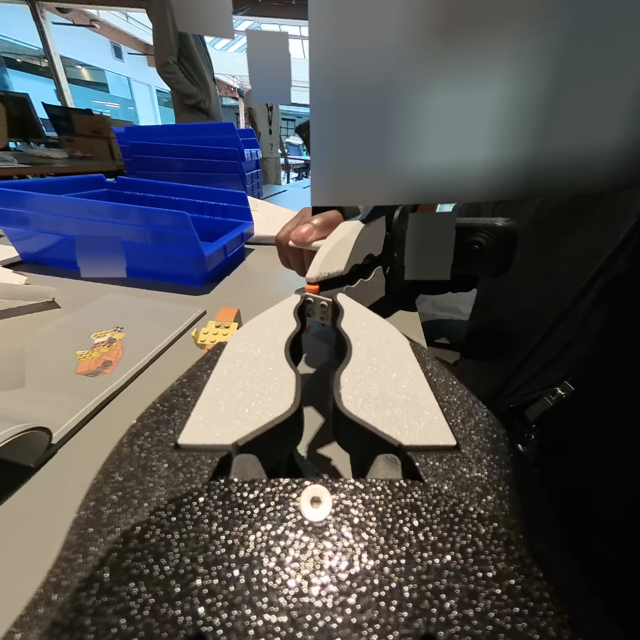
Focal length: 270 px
<question>Distance from camera: which is greater, pixel (126,134) or pixel (32,88)?</question>
<answer>Pixel (32,88)</answer>
<question>Depth to pixel (472,215), please. Answer in cm.</question>
<answer>29.9cm</answer>
<question>Find out if pixel (311,430) is farther than 50cm from the camera
True or false?</question>
<answer>False</answer>
<question>Along the viewing direction, how far away is pixel (219,431), in cm?</question>
<answer>6.5cm</answer>
<question>For my depth test, please say which of pixel (374,401) and pixel (229,569) is the farther object.</question>
<answer>Pixel (374,401)</answer>
